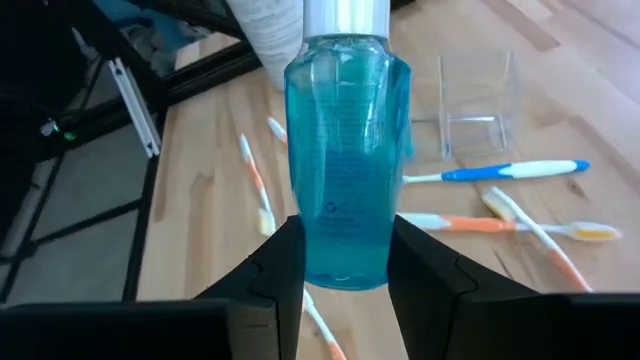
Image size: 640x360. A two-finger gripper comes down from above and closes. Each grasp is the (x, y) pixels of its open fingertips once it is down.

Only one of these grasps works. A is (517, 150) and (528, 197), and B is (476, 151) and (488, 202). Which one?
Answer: A

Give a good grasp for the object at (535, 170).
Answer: [[506, 160], [521, 187]]

